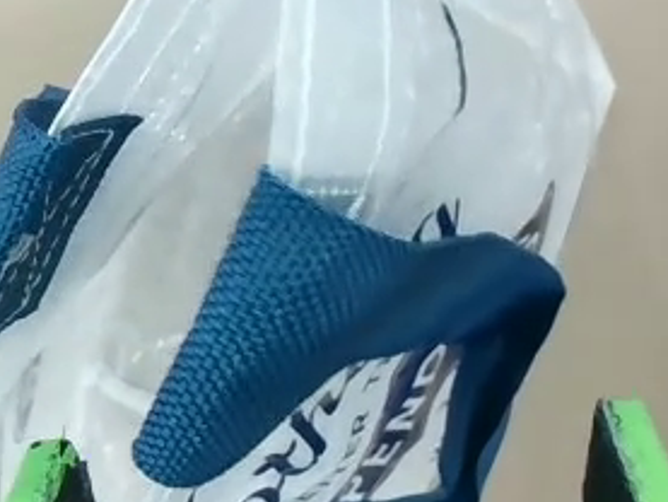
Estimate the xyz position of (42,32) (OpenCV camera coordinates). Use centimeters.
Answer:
(-13.9, -10.6, 39.6)

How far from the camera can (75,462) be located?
0.436 ft

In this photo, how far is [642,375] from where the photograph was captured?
1.259 feet

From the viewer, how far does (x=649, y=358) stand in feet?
1.251

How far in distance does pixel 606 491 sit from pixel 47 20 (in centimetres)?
35.1

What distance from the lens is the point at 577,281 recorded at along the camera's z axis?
1.245 feet

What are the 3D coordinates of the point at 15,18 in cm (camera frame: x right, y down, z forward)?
(-15.4, -11.4, 39.7)

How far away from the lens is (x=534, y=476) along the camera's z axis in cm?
40.3

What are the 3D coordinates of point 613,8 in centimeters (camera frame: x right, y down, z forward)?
(12.1, -10.2, 35.2)

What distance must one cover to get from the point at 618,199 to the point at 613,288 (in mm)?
40

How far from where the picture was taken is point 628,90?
0.358m

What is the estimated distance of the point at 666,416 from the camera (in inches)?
15.18

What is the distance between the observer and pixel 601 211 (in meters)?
0.371

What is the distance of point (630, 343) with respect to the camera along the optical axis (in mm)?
382
